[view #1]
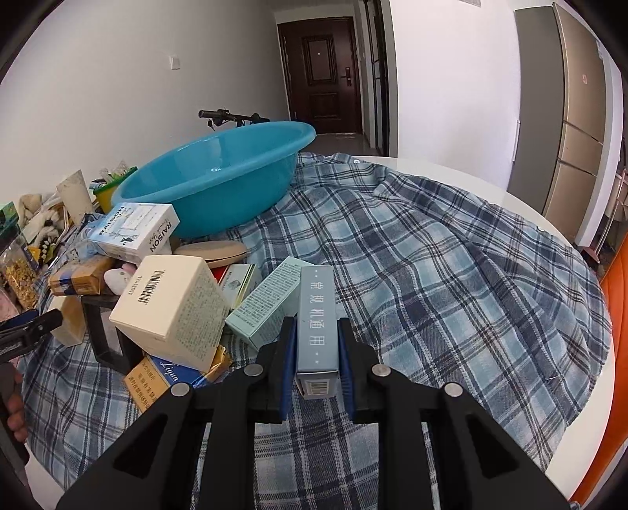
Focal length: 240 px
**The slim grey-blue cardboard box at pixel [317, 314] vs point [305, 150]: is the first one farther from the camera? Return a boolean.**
False

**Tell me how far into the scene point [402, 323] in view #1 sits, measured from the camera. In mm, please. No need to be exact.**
179 millimeters.

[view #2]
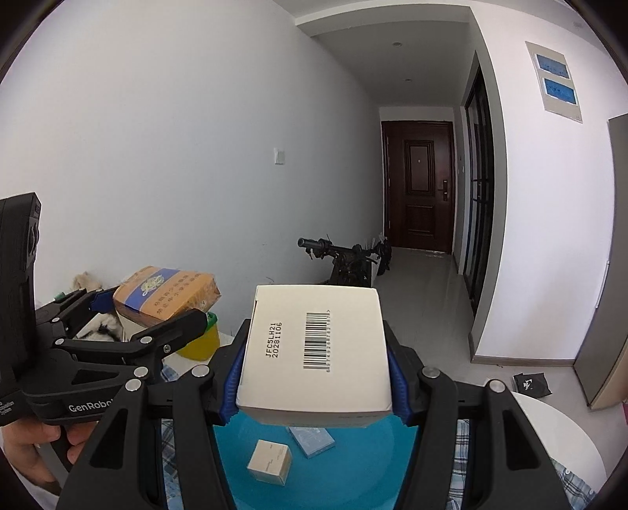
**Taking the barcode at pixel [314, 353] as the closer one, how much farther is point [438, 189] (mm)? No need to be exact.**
3283 millimeters.

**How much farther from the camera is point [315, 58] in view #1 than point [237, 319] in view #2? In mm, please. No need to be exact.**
1722 millimeters.

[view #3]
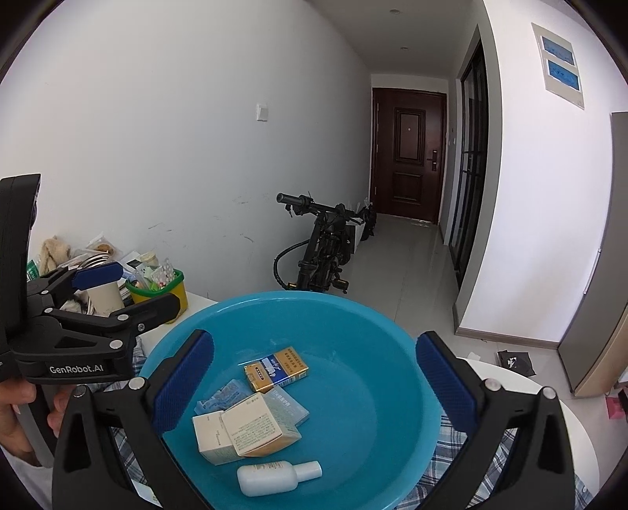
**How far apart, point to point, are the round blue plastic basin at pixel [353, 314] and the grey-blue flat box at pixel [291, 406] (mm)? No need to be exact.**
156 millimeters.

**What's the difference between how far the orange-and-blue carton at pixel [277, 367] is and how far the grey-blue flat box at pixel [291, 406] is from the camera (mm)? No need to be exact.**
58 millimeters.

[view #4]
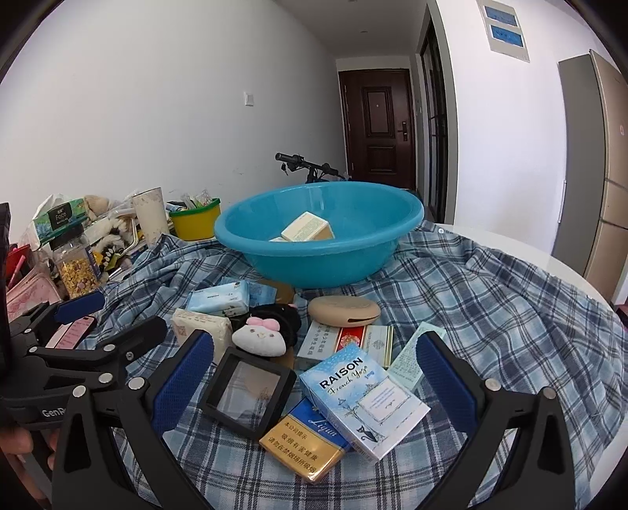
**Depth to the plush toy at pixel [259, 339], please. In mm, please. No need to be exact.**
193 millimeters.

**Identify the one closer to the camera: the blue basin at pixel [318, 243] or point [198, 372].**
Point [198, 372].

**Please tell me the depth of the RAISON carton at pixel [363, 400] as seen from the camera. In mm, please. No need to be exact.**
147 millimeters.

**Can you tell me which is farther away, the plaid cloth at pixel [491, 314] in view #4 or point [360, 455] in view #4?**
The plaid cloth at pixel [491, 314] in view #4.

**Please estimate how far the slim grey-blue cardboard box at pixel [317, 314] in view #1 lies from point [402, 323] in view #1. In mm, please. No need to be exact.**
97 millimeters.

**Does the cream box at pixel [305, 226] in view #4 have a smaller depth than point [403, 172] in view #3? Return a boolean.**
True

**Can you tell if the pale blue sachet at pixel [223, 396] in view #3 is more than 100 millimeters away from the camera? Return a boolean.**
True

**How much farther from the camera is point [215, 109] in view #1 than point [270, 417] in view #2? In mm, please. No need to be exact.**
1348 millimeters.

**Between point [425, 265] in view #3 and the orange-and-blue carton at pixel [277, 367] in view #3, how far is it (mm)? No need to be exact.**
2358 millimeters.

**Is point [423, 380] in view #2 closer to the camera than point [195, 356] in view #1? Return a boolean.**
True

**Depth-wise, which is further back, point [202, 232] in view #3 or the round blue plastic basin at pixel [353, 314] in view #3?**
Point [202, 232] in view #3.

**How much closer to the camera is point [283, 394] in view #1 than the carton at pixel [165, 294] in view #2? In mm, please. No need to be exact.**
69 millimeters.

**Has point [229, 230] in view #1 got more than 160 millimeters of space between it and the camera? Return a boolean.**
True

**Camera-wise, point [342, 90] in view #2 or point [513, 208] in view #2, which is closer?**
Point [513, 208] in view #2.

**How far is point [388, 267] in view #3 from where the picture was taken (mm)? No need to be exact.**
2283 millimeters.

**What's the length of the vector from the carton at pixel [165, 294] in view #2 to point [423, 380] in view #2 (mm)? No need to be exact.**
152 millimeters.

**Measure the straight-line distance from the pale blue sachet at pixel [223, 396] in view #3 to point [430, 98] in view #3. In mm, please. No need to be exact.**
4197 millimeters.

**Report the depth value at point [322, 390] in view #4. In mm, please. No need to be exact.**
155 millimeters.

